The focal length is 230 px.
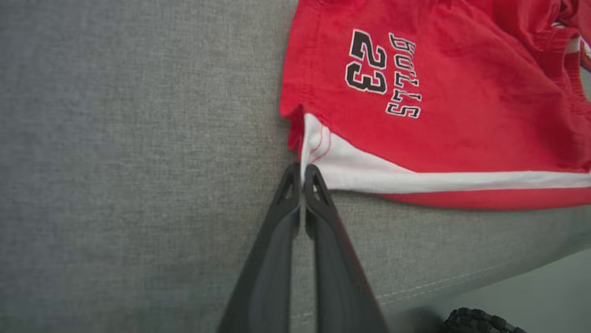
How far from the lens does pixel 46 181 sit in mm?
81

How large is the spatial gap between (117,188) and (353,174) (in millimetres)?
107

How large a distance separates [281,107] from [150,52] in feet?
0.219

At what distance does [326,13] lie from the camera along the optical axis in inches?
5.17

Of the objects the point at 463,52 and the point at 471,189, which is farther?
the point at 463,52

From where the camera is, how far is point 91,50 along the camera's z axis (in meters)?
0.096

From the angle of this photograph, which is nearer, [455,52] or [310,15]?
[310,15]

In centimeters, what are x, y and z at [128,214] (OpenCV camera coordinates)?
(-6.7, 2.2, 8.8)

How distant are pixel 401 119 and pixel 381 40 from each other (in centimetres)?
5.1

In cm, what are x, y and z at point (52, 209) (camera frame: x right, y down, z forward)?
(-9.1, 1.9, 8.0)

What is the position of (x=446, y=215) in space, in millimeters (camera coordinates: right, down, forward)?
(94, 35, 138)

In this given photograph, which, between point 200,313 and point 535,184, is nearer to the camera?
point 200,313

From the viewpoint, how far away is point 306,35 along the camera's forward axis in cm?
12.5

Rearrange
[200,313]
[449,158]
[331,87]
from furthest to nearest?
[449,158] → [331,87] → [200,313]

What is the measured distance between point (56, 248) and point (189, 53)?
98 millimetres

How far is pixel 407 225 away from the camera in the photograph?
0.415 feet

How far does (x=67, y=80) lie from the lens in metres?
0.090

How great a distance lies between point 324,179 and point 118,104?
100mm

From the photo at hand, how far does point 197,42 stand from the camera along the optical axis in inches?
4.43

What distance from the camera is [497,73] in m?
0.168

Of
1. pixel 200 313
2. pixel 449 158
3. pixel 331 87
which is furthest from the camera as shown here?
pixel 449 158

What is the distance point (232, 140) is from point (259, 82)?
0.035 metres

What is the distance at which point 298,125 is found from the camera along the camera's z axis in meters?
0.115
